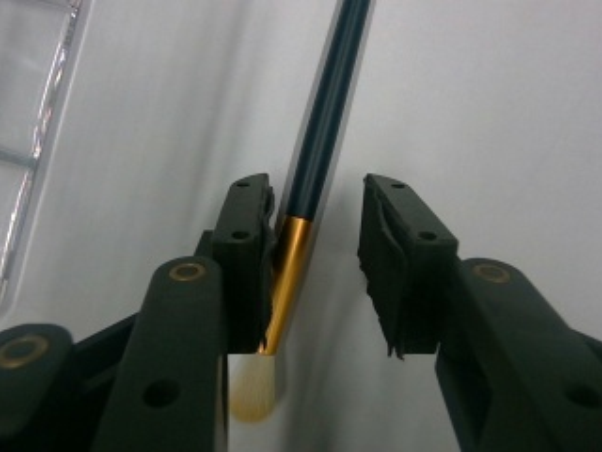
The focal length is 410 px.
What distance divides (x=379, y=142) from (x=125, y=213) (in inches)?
2.75

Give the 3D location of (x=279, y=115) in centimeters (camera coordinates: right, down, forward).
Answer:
(-0.6, -2.9, 10.8)

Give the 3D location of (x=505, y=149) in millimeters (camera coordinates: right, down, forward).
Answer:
(56, -21, 114)

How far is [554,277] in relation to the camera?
115 millimetres

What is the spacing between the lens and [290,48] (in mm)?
108

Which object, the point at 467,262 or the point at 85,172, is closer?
the point at 467,262

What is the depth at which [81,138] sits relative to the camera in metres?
0.104

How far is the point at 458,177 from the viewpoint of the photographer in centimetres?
11.3

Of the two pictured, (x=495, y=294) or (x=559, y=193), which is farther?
(x=559, y=193)

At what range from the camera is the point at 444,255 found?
7.4 centimetres

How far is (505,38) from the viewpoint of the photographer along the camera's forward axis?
0.114m

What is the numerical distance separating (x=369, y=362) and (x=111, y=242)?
7.5 centimetres

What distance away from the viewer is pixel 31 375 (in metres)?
0.051

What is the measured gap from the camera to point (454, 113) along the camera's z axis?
113 mm

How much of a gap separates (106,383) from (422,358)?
8.1 centimetres

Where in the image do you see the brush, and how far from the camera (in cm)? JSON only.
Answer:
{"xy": [328, 102], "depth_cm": 10.6}

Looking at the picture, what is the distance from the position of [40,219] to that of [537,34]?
14.3 cm
